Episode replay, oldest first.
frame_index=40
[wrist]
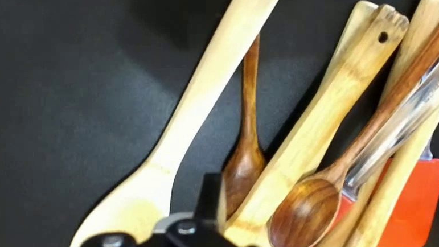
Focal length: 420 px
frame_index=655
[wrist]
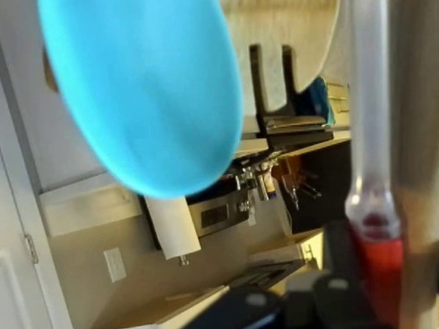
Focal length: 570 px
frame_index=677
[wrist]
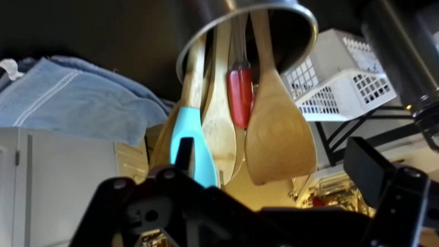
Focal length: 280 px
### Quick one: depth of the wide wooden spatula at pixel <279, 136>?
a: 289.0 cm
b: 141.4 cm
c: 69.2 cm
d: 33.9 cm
d

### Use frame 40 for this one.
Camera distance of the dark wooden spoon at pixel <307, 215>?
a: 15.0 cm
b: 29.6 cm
b

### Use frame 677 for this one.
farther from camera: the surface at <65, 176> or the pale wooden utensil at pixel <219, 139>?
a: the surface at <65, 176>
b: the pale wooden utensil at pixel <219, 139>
a

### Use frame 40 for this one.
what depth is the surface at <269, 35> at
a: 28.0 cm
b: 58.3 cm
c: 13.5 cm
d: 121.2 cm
a

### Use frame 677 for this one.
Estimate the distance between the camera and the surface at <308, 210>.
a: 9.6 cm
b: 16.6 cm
a

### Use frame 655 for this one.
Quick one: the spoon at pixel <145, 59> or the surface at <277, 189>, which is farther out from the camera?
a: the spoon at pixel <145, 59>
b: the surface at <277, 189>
b

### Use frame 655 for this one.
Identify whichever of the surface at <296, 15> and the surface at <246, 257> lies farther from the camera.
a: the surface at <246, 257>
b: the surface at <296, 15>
a

